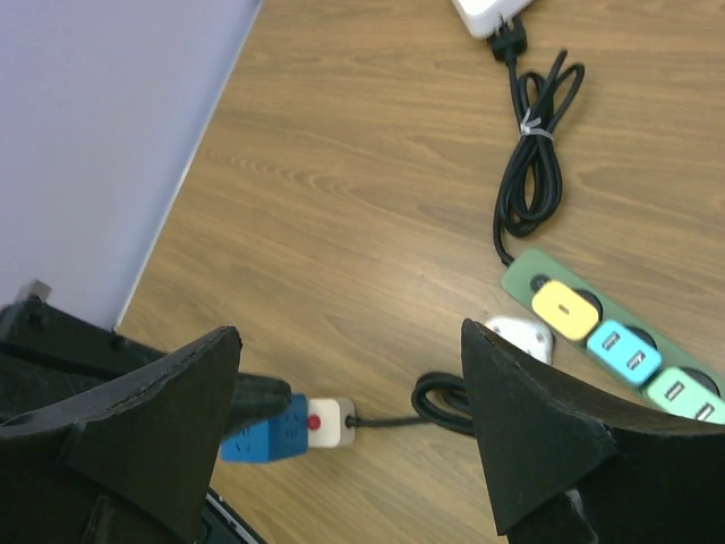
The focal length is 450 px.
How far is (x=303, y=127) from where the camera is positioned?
586 mm

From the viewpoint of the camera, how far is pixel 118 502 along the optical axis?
77mm

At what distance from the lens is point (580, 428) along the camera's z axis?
2.69 inches

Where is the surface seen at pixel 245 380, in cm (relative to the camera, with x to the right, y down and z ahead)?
(-5.6, 4.9, 21.0)

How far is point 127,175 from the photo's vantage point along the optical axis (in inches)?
26.79

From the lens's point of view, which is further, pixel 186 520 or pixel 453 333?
pixel 453 333

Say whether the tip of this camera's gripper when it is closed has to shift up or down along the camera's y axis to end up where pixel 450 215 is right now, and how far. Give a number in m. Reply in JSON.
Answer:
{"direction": "up", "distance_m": 0.080}

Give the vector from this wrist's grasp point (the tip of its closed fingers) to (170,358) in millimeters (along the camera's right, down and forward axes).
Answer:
(-43, 1, -39)

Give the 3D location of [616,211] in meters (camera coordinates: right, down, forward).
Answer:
(0.216, -0.055, 0.379)

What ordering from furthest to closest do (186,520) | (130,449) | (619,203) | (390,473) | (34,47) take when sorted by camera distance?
(34,47) → (390,473) → (619,203) → (186,520) → (130,449)

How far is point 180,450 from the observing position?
103mm

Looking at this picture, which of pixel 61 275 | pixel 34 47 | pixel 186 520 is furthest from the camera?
pixel 61 275

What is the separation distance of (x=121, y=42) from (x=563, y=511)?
0.748 meters

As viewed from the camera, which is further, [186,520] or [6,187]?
[6,187]

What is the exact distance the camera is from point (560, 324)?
0.310 metres

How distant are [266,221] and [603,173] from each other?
0.386 meters

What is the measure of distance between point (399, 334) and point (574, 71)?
0.306 metres

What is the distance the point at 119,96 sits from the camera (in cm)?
63.4

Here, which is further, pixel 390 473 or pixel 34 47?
pixel 34 47

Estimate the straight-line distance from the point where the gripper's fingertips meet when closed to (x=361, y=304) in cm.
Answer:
33.3

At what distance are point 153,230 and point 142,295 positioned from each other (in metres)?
0.121

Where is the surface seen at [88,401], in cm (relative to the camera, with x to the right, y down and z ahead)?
(-5.2, 2.4, 8.4)

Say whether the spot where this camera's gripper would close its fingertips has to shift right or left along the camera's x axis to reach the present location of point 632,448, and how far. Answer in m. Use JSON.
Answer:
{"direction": "right", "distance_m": 0.038}

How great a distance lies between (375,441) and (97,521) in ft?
1.280

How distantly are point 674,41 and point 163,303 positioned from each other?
26.14 inches

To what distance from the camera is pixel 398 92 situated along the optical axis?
1.717 ft

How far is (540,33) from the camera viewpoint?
1.481 feet
